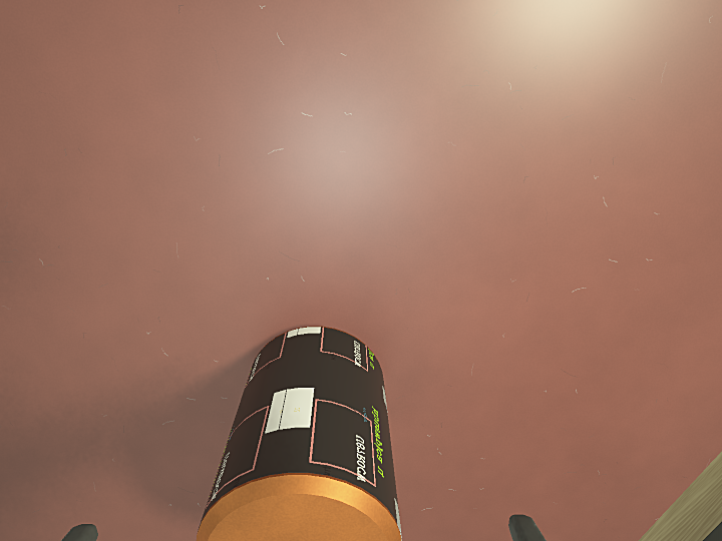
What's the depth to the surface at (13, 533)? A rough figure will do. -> 31 cm
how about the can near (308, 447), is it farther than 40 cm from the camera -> no
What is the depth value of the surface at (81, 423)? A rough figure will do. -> 28 cm
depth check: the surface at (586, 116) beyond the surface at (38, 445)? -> no
